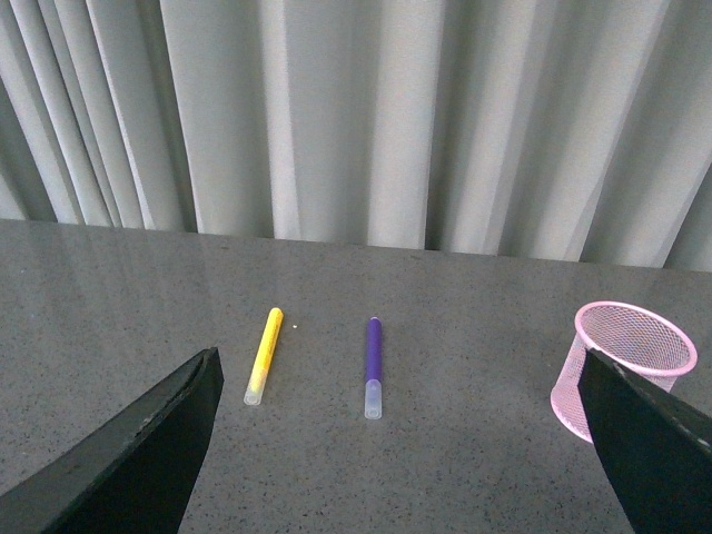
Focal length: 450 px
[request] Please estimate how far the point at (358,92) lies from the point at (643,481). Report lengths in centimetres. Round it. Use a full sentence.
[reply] The straight-line distance between the point at (358,92) and the point at (643,481) is 58 cm.
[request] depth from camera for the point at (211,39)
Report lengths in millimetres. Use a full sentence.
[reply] The camera sees the point at (211,39) at a depth of 541 mm.
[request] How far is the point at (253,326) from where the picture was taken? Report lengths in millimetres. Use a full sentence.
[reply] The point at (253,326) appears at a camera distance of 503 mm.
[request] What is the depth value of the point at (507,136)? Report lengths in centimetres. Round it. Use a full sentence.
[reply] The point at (507,136) has a depth from the camera of 58 cm.
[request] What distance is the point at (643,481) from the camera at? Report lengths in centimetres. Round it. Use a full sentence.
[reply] Looking through the camera, the point at (643,481) is about 8 cm away.
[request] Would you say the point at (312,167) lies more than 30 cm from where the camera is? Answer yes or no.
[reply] yes
